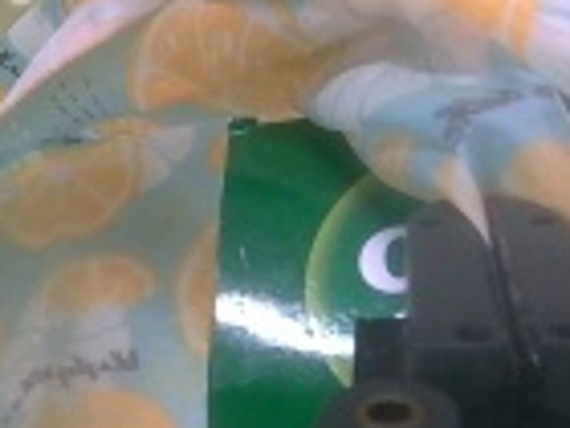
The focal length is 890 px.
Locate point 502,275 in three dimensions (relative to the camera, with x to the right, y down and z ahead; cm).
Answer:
(2.3, 0.6, 9.1)

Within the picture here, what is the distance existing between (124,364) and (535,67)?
144 millimetres

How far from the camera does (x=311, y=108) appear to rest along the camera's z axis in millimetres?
161

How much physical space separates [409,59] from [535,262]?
0.202 feet

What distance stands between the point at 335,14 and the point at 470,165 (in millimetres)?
43

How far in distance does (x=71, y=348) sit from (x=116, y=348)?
1.2 cm

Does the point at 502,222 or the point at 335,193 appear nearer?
the point at 502,222

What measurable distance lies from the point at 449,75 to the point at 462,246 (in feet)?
0.148

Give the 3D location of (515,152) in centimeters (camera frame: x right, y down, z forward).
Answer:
(3.1, -0.8, 11.7)

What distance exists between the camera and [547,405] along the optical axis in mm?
76

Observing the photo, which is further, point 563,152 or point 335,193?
point 335,193

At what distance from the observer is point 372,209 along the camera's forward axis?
0.140m

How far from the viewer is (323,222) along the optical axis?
141 millimetres

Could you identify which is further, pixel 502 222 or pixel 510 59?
pixel 510 59

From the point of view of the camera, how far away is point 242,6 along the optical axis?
161 millimetres

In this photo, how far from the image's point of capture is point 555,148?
115 millimetres

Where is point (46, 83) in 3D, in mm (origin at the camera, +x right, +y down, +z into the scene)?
(-46, -26, 181)

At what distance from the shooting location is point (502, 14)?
0.423ft

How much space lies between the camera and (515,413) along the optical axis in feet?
0.259

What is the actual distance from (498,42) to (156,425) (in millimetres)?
136

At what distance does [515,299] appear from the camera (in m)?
0.085
